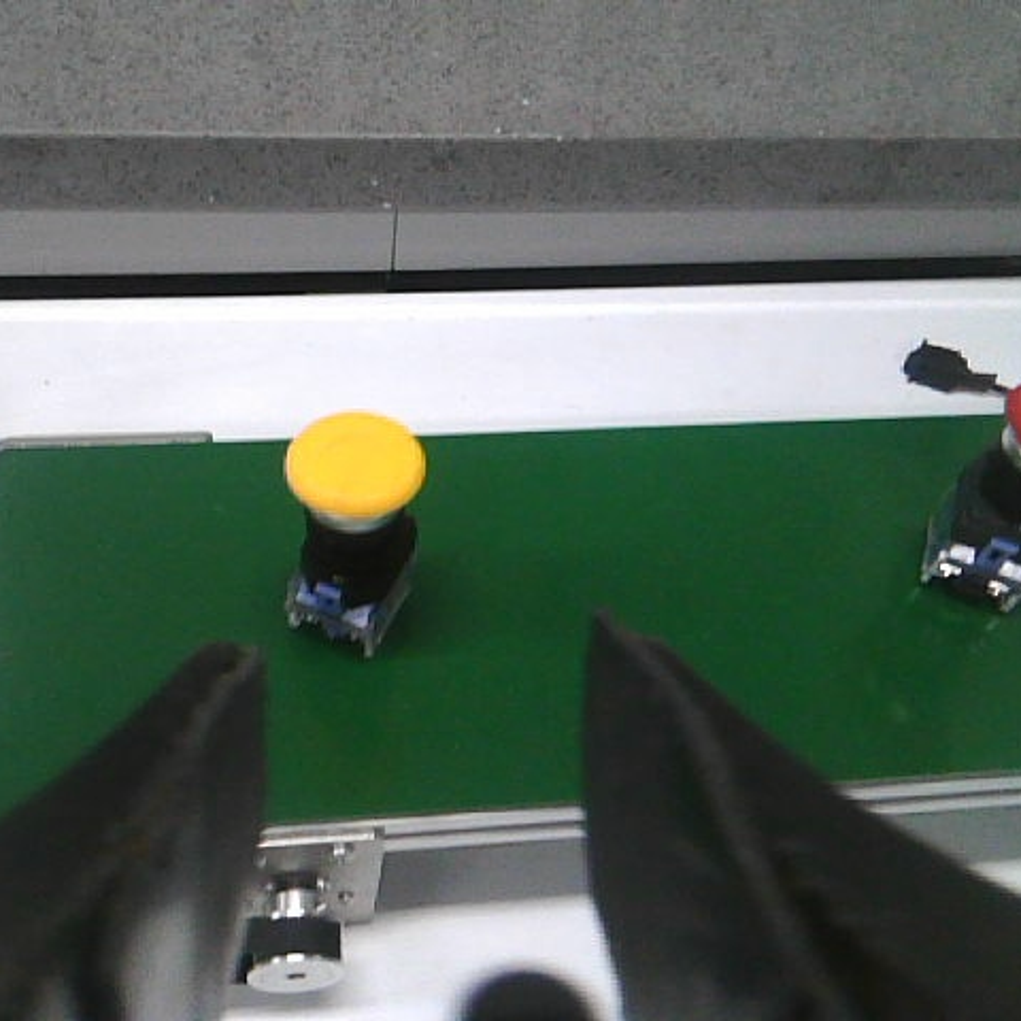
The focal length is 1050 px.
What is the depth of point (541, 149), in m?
0.499
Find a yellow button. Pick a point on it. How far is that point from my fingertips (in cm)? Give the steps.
Where the fingertips would meet: at (419, 765), depth ≈ 11.6 cm
Yellow button: at (358, 462), depth ≈ 29.3 cm
Ahead = object depth − fingertip depth = 29.3 − 11.6 = 17.7 cm
Right of the fingertips ≈ -1.8 cm
Down from the fingertips ≈ -3.4 cm
Straight-line distance = √(ahead² + right² + down²) = √(17.7² + (-1.8)² + (-3.4)²) = 18.1 cm
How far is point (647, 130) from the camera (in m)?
0.504
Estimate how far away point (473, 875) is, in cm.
32.3
